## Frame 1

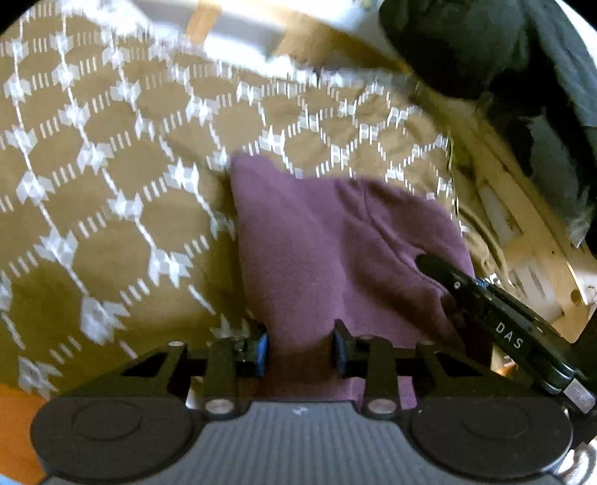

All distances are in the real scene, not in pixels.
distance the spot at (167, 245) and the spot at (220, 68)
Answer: 27.5 cm
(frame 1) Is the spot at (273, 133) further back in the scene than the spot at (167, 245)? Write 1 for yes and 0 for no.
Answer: 1
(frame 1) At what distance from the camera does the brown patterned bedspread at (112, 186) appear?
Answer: 20.1 cm
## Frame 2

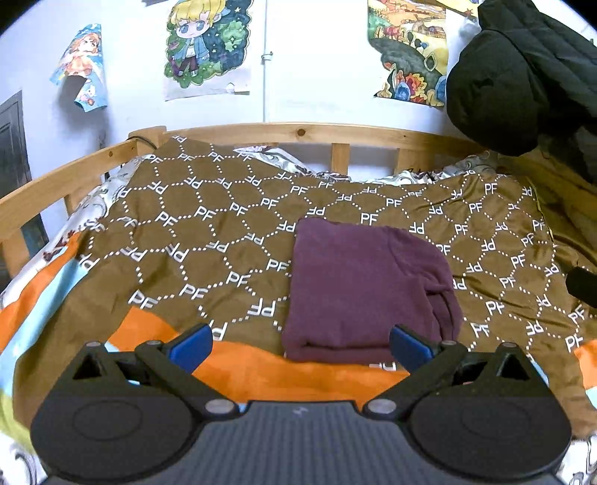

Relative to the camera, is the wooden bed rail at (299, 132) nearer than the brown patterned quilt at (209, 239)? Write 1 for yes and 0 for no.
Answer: 0
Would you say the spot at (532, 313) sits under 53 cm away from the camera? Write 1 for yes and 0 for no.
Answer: 1
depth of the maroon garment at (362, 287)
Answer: 32.2 cm
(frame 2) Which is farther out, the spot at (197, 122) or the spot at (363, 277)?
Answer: the spot at (197, 122)
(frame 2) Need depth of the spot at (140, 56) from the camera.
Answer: 55.5 cm
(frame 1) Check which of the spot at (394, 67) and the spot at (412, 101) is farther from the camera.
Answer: the spot at (394, 67)
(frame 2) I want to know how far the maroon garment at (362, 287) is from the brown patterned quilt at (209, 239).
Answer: 25.7 cm
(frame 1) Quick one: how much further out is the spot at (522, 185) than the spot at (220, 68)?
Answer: 9.7 cm
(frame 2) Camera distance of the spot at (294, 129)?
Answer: 66.7 cm
